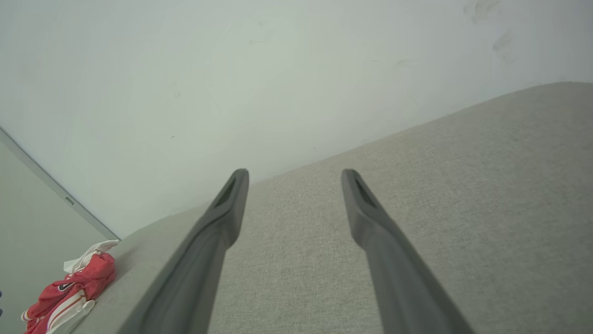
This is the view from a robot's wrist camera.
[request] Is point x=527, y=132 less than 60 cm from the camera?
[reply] Yep
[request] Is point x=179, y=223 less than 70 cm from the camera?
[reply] Yep
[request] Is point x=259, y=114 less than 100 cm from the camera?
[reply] Yep
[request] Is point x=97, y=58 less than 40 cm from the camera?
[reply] Nope
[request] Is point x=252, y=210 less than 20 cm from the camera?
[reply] Nope
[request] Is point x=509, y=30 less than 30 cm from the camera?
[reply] Nope
